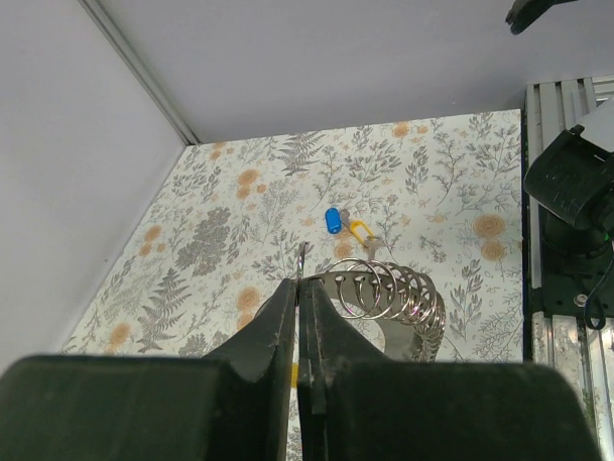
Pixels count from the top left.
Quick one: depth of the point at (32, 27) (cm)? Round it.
Approx. 65 centimetres.
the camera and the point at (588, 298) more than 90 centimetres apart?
No.
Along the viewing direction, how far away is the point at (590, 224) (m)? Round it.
Approx. 0.37 metres.
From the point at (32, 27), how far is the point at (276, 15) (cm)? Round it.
Approx. 41 centimetres.
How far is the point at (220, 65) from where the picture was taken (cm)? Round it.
Approx. 79 centimetres.
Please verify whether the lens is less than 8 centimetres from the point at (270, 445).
Yes.
